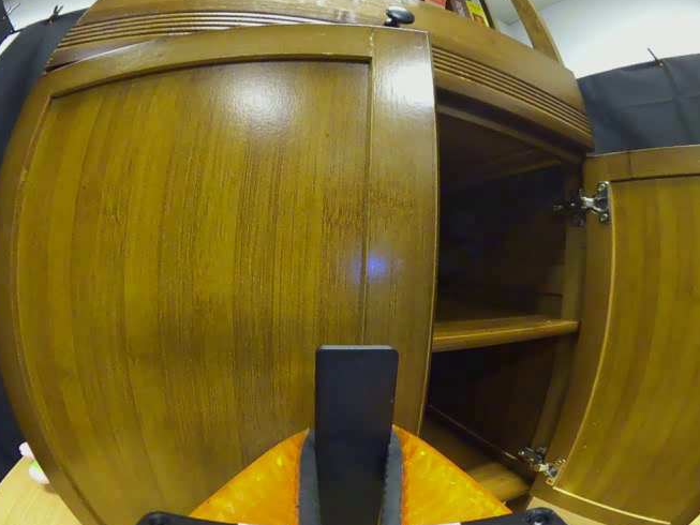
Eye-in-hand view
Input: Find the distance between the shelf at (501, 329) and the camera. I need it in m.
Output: The camera is 0.31 m from the shelf at (501, 329).
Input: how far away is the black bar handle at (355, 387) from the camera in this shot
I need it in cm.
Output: 11 cm, roughly.
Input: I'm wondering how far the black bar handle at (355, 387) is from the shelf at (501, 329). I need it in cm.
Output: Looks like 25 cm.
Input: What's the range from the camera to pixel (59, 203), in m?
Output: Approximately 0.13 m.
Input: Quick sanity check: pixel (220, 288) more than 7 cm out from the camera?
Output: Yep
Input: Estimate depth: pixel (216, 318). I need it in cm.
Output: About 16 cm from the camera.
